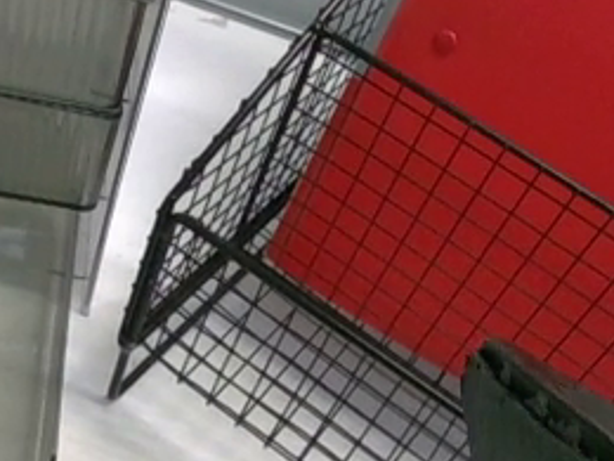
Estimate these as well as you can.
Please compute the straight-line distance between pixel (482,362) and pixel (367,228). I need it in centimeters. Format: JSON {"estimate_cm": 21.8}
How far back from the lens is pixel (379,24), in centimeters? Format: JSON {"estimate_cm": 33.6}
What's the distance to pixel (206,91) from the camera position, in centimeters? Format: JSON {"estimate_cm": 52.2}
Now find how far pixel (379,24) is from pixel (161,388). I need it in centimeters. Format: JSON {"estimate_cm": 16.8}
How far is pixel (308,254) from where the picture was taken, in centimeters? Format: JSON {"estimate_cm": 37.3}
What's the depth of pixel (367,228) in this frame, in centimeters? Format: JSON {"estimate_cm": 35.9}
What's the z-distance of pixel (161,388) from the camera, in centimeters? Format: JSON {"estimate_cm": 37.8}
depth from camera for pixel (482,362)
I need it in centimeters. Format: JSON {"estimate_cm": 14.2}
